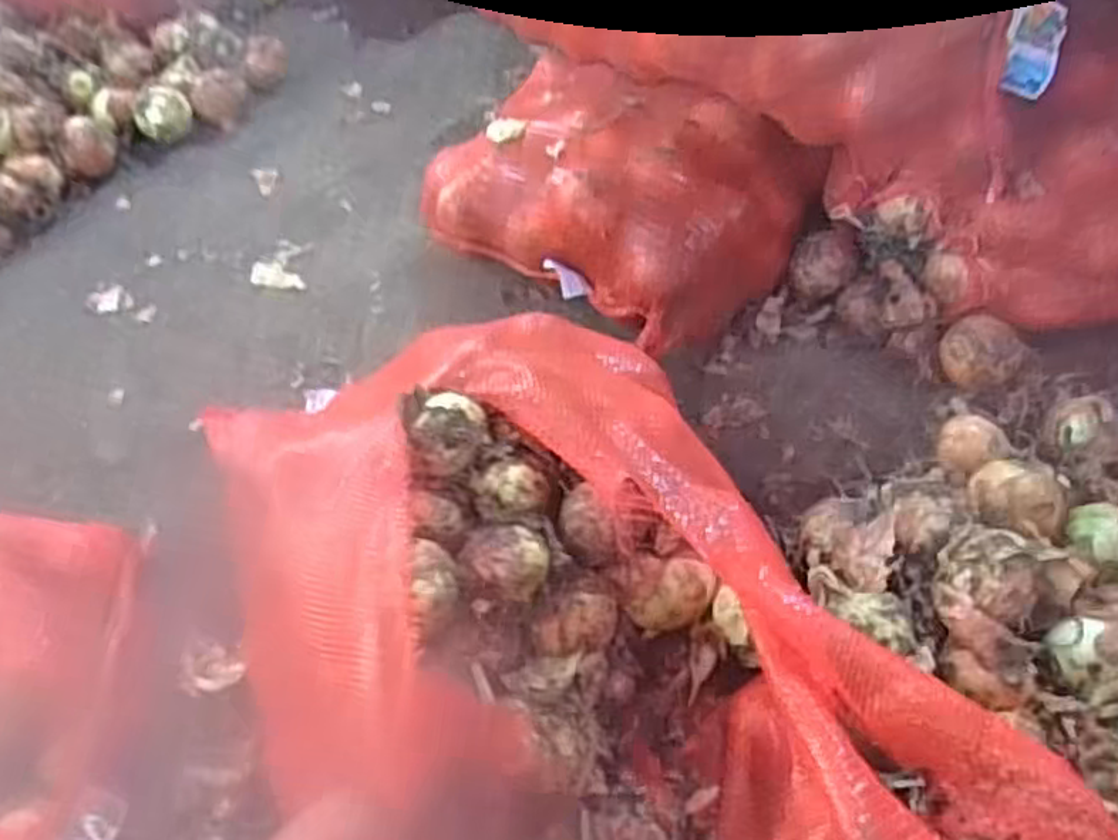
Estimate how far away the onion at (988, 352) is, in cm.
98.9
